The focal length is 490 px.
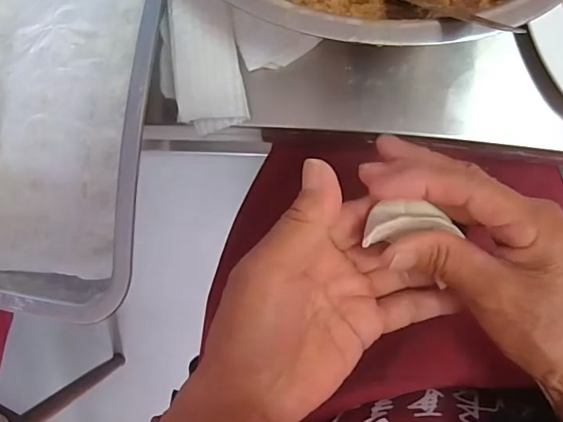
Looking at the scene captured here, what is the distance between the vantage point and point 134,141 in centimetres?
27.1

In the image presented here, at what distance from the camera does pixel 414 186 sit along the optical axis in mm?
213

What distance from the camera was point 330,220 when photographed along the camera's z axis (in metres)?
0.219

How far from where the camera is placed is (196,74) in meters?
0.290

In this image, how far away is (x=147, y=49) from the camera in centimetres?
27.2

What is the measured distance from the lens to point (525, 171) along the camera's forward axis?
0.393 metres
